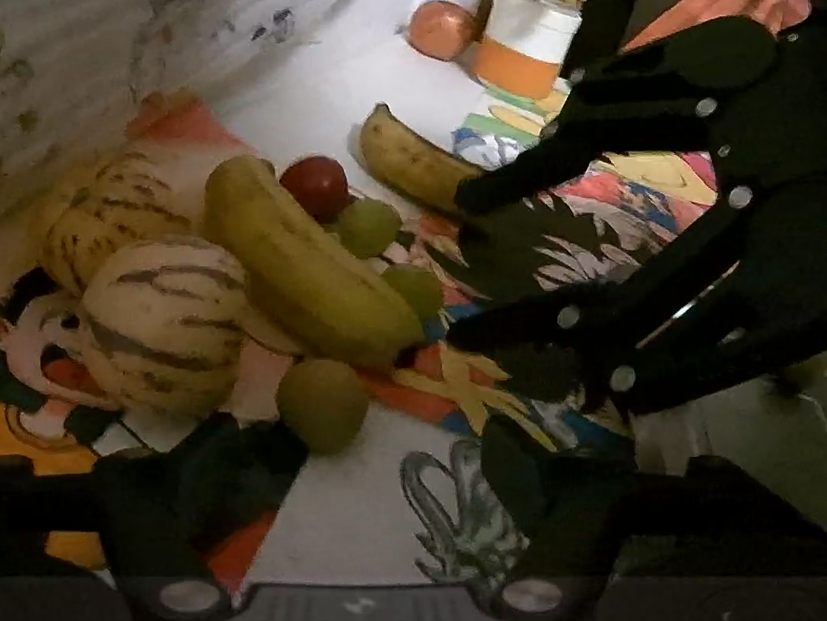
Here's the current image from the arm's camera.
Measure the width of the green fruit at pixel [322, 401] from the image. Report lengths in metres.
0.027m.
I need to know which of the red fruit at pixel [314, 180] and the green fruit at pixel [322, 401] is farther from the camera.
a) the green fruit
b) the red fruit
b) the red fruit
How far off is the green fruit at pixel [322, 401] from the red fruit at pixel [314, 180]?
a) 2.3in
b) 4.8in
b) 4.8in
